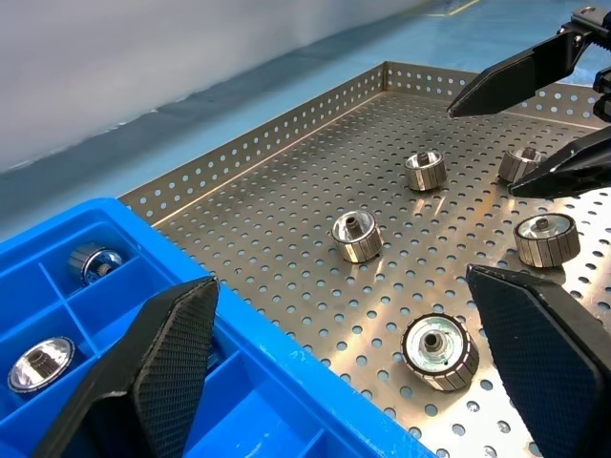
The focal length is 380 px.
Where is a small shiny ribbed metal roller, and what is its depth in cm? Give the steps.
Location: (546, 238)
Endpoints: (542, 215), (552, 266)
Apparent size = √((552 − 542)² + (266 − 215)²) = 52 px
Physical size ≈ 3.5 cm
Depth = focal length × physical size / apparent size = 380 × 3.5 / 52 = 25.6 cm
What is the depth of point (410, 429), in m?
0.191
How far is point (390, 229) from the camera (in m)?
0.306
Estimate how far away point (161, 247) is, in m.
0.231
